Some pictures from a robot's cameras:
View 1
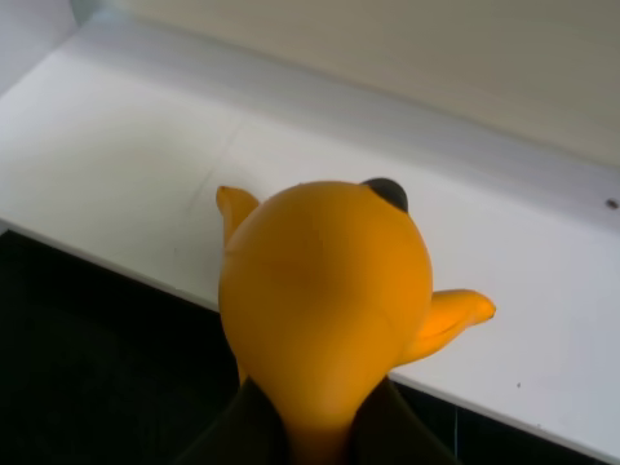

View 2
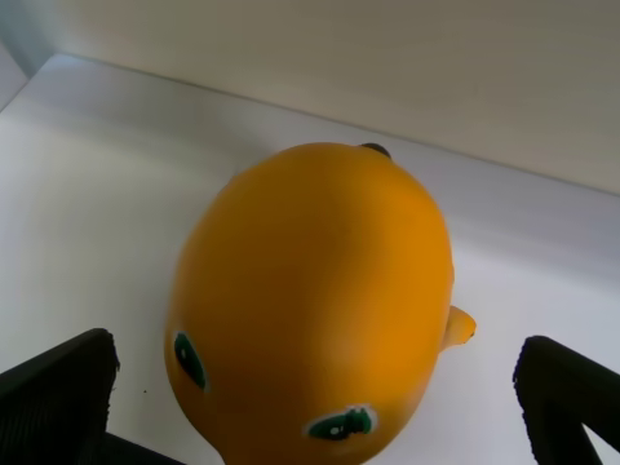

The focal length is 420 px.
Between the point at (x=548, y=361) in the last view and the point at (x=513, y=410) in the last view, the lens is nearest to the point at (x=548, y=361) in the last view.
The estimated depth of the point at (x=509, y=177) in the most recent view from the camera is 23.5 cm.
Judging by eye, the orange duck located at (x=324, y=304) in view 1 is 7.3 cm from the camera.
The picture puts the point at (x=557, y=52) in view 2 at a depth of 17.5 cm.
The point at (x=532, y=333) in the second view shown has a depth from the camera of 19.5 cm.
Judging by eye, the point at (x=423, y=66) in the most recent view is 20.1 cm from the camera.
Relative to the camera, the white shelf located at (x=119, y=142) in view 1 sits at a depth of 26.3 cm.
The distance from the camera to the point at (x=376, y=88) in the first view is 30.8 cm.
